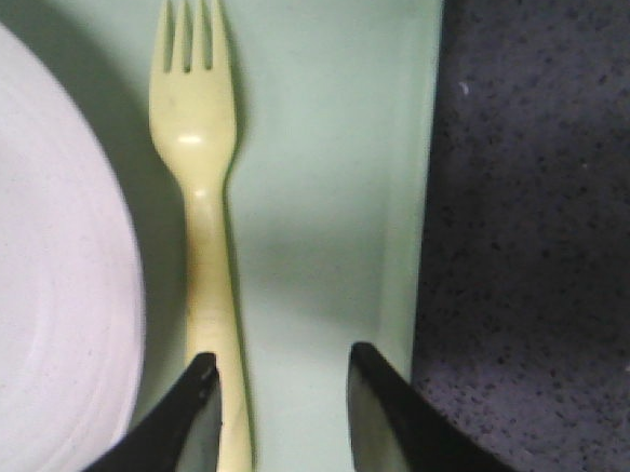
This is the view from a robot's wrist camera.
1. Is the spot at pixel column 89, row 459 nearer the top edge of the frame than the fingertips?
no
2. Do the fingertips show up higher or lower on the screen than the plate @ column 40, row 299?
lower
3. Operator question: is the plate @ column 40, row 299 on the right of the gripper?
no
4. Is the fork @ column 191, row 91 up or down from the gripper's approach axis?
up
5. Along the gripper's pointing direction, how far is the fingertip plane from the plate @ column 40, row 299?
6.0 centimetres
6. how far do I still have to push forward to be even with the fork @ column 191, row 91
6.9 centimetres
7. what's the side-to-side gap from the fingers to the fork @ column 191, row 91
left: 3.0 centimetres
